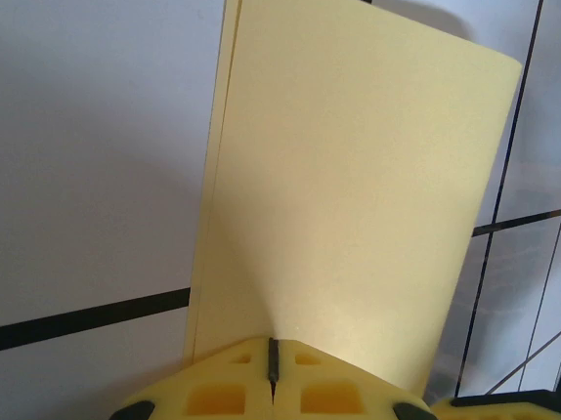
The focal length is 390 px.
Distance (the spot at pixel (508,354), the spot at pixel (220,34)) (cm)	24
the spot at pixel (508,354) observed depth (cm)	22
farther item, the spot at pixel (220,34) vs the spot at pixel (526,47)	spot at pixel (526,47)
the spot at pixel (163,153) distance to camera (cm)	7
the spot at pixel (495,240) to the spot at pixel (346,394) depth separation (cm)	10
